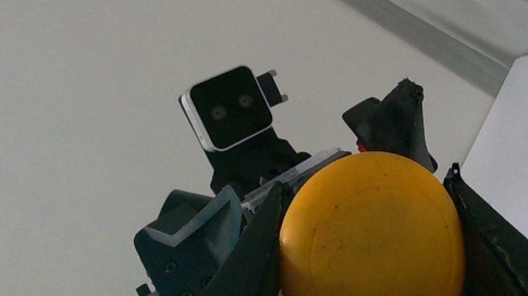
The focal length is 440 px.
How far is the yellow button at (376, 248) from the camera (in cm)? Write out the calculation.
Actual size ≈ 3.4 cm
Opposite edges: (280, 248), (463, 248)
Apparent size = 463 − 280 = 183 px
Depth = focal length × actual size / apparent size = 440 × 3.4 / 183 = 8.2 cm
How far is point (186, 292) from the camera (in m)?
0.20
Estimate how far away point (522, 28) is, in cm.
76.0
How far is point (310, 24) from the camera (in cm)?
86.9
